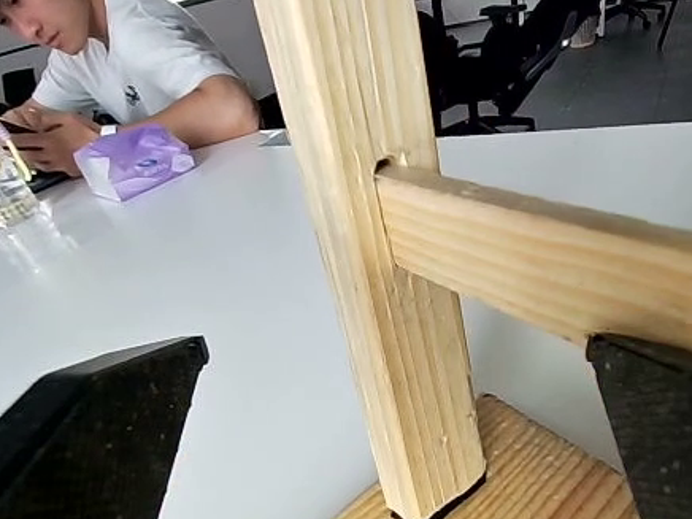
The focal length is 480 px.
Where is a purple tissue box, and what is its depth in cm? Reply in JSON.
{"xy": [137, 159], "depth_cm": 63.5}
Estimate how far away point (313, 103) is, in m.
0.116
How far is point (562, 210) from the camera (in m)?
0.095
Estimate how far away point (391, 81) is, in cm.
12.3
